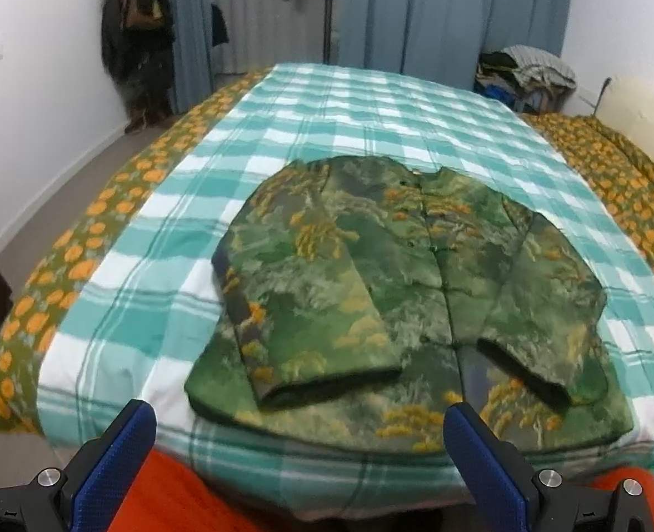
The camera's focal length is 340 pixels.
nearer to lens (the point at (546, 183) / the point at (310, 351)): The point at (310, 351).
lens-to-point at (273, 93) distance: 1125 mm.
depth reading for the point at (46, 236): 1272 mm.
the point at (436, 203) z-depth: 608 mm.
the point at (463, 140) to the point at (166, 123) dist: 2185 mm.
